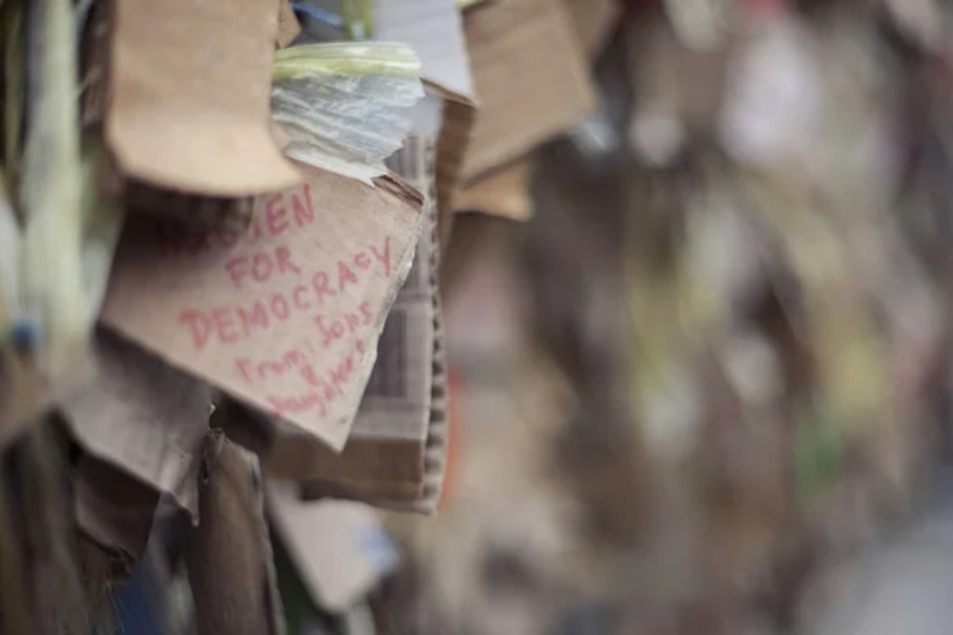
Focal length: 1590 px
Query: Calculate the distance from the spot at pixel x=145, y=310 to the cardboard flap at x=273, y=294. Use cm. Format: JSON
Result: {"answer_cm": 4.4}
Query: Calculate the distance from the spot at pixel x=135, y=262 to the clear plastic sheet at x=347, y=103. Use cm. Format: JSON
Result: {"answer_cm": 9.8}
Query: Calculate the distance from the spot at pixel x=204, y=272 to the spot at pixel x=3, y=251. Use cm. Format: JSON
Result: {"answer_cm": 6.7}
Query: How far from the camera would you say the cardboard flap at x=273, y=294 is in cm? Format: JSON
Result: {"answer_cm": 52.2}
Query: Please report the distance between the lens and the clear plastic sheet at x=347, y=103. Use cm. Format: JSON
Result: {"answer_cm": 55.4}
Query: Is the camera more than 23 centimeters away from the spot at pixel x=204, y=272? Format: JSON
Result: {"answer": true}
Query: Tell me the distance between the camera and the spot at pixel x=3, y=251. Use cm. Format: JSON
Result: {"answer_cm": 47.0}
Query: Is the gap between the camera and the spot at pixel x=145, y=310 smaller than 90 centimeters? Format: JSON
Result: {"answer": true}
